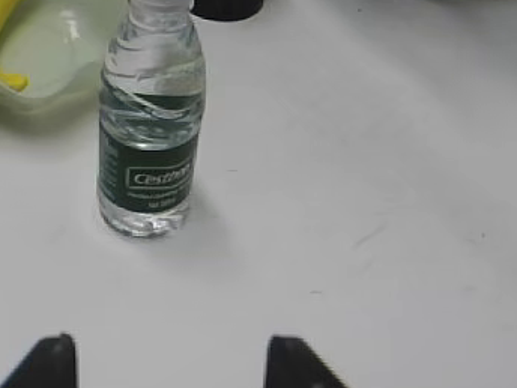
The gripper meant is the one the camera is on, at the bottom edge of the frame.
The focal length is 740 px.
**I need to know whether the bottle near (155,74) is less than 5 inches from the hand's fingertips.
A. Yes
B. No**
B.

